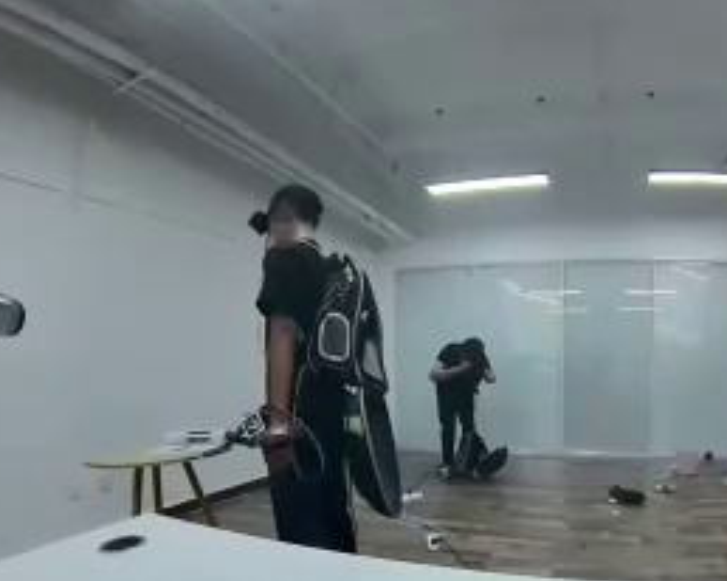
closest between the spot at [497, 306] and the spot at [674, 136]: the spot at [674, 136]
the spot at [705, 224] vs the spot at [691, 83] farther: the spot at [705, 224]
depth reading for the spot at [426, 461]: 4.0m
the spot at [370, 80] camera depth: 3.8m
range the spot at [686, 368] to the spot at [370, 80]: 3.9m
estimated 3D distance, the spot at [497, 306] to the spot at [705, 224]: 2.3m
